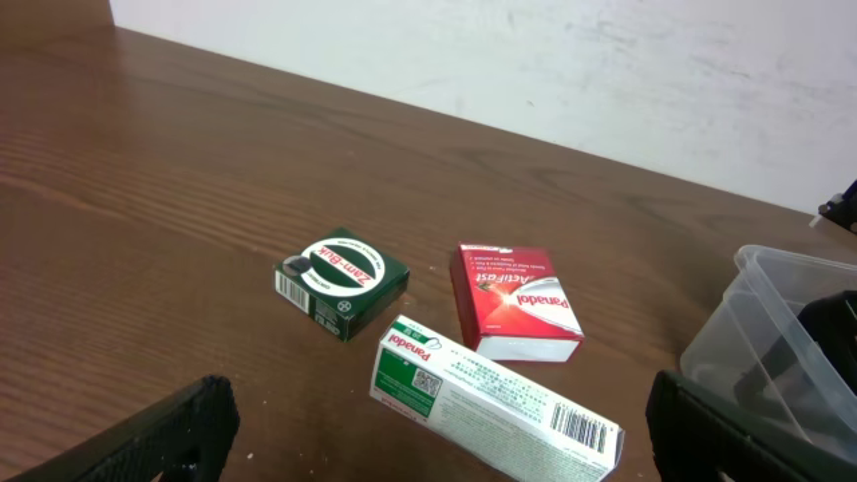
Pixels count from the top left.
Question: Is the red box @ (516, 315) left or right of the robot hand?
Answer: Right, no doubt.

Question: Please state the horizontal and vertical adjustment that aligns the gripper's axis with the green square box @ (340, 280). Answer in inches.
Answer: The gripper should go 2.3 in to the left and 2.9 in down.

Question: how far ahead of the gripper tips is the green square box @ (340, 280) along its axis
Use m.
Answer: Around 0.169 m to go.

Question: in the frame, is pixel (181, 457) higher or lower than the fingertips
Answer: Pixel (181, 457) is lower in the frame.

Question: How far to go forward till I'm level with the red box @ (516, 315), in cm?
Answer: 16.1 cm or so.

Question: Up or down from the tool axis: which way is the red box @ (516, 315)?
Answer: In the gripper's own frame, pointing straight at the red box @ (516, 315) requires the gripper to move down.

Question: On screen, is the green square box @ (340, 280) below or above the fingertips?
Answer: The green square box @ (340, 280) appears above the fingertips in the photo.

